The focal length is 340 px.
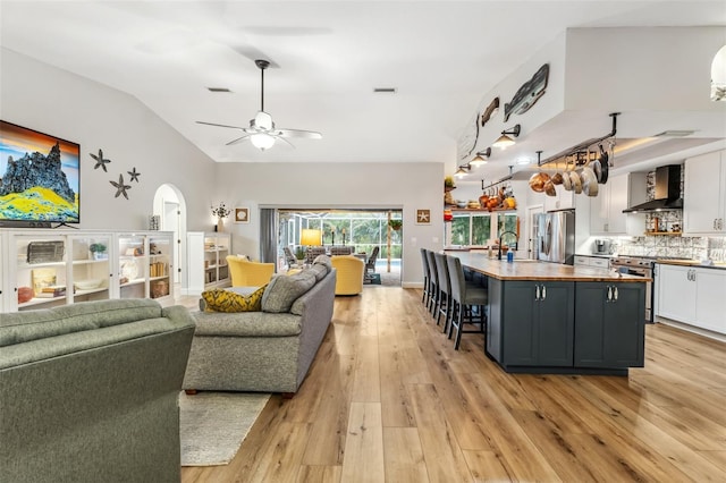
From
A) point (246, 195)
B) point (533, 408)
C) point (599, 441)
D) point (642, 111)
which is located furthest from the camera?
point (246, 195)

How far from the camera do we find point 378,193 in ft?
26.0

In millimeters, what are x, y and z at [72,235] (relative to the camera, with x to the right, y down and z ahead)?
(-3392, -73, 3977)

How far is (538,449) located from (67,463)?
2.18 metres

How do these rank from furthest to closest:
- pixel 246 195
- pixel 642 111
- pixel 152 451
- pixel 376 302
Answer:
1. pixel 246 195
2. pixel 376 302
3. pixel 642 111
4. pixel 152 451

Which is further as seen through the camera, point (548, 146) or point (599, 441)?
point (548, 146)

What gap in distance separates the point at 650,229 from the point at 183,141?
8.37m

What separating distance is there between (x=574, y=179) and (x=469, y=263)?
4.86 ft

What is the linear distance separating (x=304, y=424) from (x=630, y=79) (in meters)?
3.67

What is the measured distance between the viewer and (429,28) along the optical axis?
297 centimetres

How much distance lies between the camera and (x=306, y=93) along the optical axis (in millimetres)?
4680

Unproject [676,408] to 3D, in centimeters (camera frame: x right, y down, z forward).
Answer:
(223, 119, 242)

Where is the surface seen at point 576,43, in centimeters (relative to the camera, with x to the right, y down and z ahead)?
(177, -164, 283)

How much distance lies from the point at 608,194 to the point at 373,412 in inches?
233

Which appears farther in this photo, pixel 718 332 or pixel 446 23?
pixel 718 332

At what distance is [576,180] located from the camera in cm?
378

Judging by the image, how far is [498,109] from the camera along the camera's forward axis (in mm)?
4195

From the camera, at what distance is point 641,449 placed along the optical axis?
196 centimetres

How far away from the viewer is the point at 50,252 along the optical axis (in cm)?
377

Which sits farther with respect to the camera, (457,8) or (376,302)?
(376,302)

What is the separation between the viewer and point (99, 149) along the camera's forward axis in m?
4.75

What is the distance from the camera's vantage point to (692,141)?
12.7ft

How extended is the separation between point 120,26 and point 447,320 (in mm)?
4517
